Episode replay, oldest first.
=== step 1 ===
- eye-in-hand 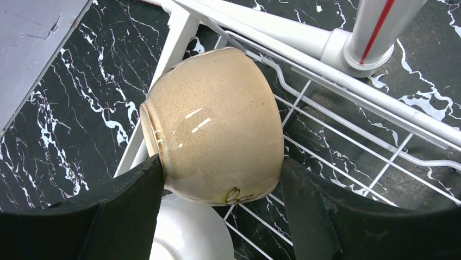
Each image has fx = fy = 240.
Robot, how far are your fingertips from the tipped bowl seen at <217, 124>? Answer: The tipped bowl seen at <217, 124> is 3.9 cm away.
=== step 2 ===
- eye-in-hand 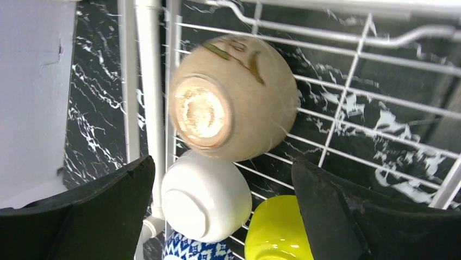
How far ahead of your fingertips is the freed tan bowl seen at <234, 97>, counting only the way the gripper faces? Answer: That'd be 4.3 cm.
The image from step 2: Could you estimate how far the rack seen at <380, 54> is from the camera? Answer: About 19.6 cm from the camera.
